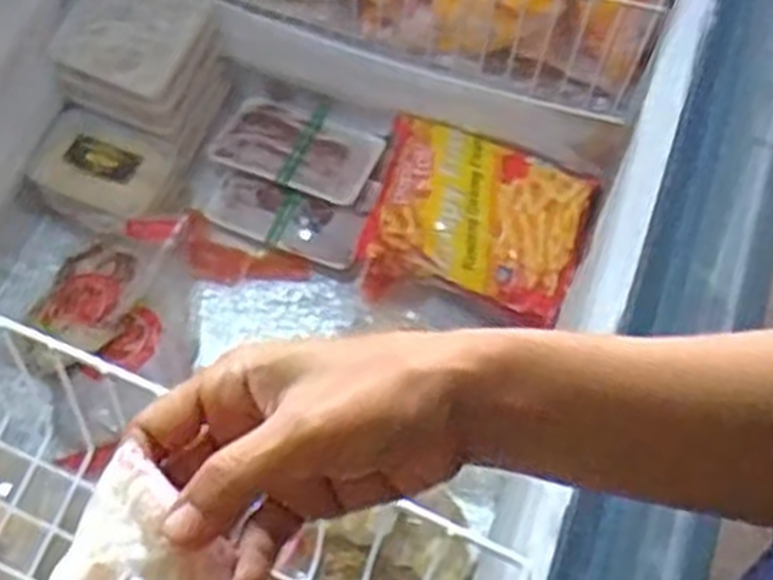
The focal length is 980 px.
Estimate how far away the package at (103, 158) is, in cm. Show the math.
Edge pixels: (39, 146), (172, 201)
Actual size ≈ 18.8 cm
Apparent size = sqrt((172 - 39)^2 + (201 - 146)^2) = 144 px
Distance = focal length * actual size / apparent size = 980 * 18.8 / 144 = 127.9 cm
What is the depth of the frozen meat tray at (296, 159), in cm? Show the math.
Edge pixels: (226, 119), (373, 173)
Actual size ≈ 21.5 cm
Apparent size = sqrt((373 - 226)^2 + (173 - 119)^2) = 157 px
Distance = focal length * actual size / apparent size = 980 * 21.5 / 157 = 134.2 cm
